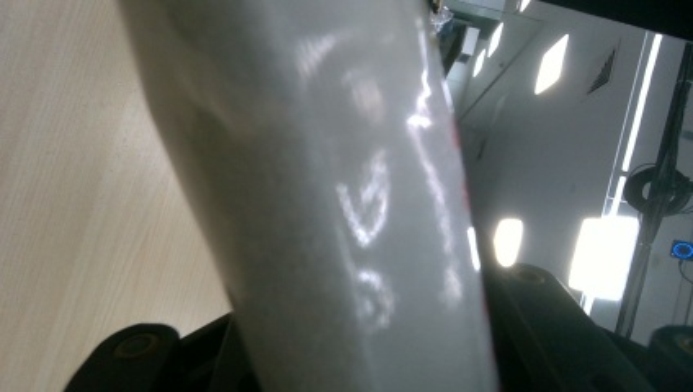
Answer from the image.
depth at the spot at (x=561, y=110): 245 cm
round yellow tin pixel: Not in view
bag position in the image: (x=327, y=187)
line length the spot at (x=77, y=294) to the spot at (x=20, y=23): 16 cm
